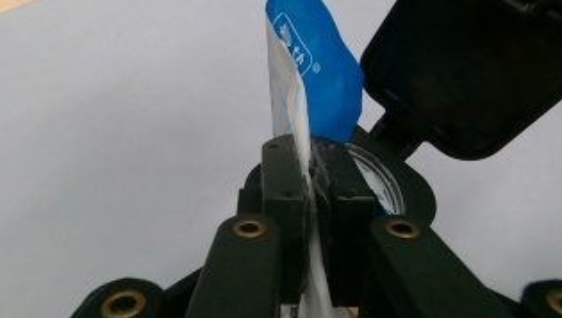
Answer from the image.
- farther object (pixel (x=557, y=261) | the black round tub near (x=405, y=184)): pixel (x=557, y=261)
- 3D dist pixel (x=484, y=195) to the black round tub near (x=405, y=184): 5.7 in
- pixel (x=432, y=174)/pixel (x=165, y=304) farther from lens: pixel (x=432, y=174)
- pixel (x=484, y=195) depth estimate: 11.5 in
